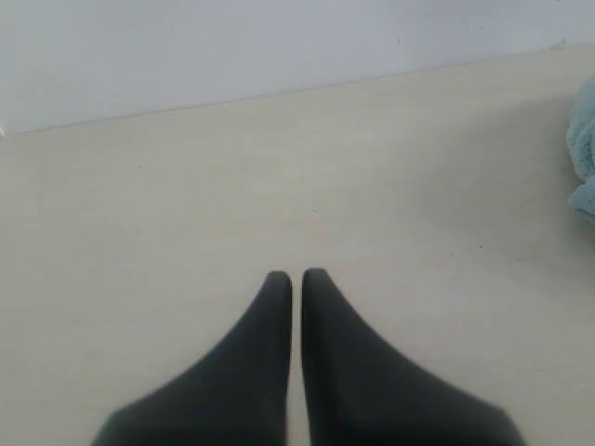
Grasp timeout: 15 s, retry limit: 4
Input: Where is the towel at <584, 154> left-right relative to the gripper fingers, and how far? In mm, please. No need to be exact. Tell me briefly.
Output: Estimate: 228 millimeters right.
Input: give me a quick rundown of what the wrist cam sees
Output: A pale wood-look surface fills most of the view, with a whitish wall or backdrop behind it. Some light blue fabric is cut off at the right edge, and the dark gripper sticks in from the bottom. The rest of the surface is bare.
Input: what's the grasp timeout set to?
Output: The grasp timeout is set to 15 s.
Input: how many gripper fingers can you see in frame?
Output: Two fingers.
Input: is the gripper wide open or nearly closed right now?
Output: It's nearly closed, with only a thin gap down the middle.
Input: Forward gap along the approach axis between gripper tips and the towel at <584, 154>? In mm, please. No need to be exact. Tell me briefly.
Output: 258 millimeters ahead.
